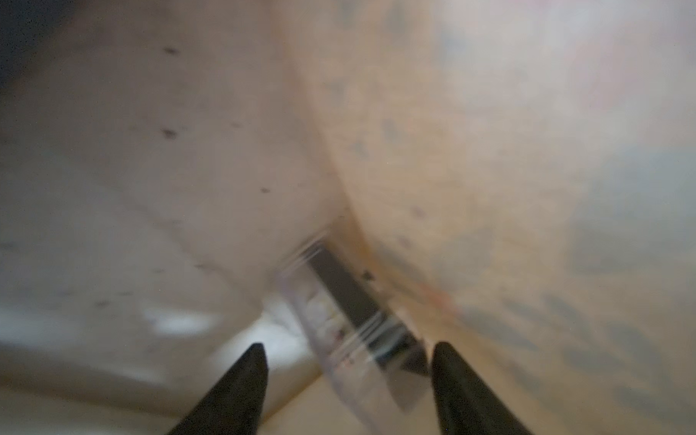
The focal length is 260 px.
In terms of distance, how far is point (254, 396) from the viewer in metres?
0.085

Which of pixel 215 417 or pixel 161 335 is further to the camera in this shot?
pixel 161 335

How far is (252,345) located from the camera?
0.091m

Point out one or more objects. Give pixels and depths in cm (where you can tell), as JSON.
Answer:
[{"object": "blurred alarm clock", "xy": [334, 313]}, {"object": "canvas bag", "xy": [175, 163], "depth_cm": 7.2}]

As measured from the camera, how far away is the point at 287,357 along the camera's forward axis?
0.424 feet

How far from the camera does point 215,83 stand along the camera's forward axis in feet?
0.233

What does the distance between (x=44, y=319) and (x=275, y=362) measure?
84 millimetres

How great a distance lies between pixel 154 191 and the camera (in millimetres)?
71

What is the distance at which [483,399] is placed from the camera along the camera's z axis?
0.068 meters

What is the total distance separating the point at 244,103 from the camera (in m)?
0.078

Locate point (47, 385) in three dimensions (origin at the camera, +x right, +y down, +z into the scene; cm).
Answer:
(-7.9, 4.1, 6.9)

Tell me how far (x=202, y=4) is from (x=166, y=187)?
46 millimetres

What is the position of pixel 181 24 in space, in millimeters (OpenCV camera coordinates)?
(-41, -44, 62)

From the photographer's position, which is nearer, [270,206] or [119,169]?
[119,169]

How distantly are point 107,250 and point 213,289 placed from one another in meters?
0.033

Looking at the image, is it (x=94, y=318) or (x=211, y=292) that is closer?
(x=94, y=318)

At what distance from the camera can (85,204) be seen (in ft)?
0.203

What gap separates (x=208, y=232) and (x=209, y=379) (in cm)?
6.0
